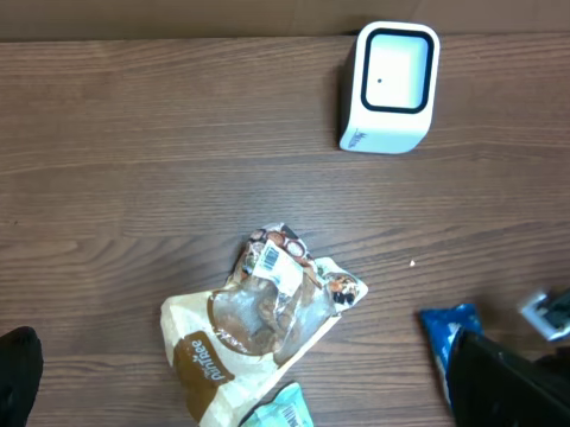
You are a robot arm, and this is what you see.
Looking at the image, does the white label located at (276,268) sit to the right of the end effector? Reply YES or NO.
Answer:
YES
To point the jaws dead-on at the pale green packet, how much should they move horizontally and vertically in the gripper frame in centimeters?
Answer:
right: 5.0 and down: 27.4
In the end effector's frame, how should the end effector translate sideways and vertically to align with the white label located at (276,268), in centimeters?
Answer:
right: 3.8 and down: 15.6
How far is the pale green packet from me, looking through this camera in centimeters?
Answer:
38.9
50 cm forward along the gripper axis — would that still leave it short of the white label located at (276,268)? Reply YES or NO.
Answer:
NO
